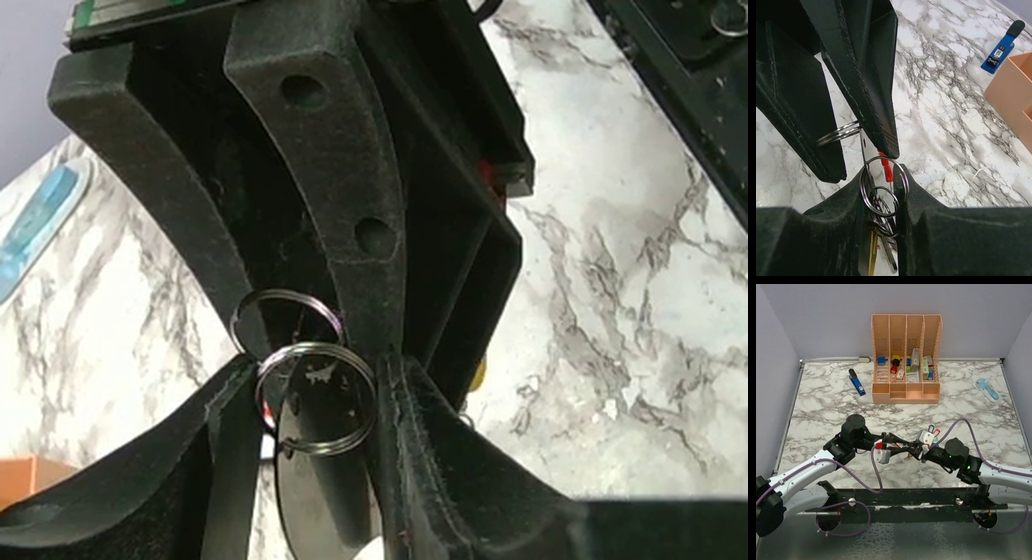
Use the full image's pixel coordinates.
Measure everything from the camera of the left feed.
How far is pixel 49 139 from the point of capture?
79.8cm

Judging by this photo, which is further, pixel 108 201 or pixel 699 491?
pixel 108 201

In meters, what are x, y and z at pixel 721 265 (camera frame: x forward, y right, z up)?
(0.331, 0.150, 0.006)

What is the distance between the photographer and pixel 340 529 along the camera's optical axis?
0.547 feet

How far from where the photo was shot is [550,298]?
0.370 metres

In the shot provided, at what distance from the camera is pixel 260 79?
0.119m

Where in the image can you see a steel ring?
(314, 393)

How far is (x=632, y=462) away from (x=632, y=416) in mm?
19

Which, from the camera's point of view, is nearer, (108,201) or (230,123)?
(230,123)

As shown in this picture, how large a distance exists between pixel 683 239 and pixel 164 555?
1.057 feet

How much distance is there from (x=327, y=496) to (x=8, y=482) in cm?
41.0

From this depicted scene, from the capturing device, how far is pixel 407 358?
5.51 inches

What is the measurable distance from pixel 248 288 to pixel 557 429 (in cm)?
22.0

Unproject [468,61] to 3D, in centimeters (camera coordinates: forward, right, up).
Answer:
(14.9, 1.8, 4.3)

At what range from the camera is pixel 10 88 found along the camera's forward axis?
2.428 feet

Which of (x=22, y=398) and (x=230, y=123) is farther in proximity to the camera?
(x=22, y=398)

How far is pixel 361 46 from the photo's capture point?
118 millimetres

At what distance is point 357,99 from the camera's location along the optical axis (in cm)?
11.9
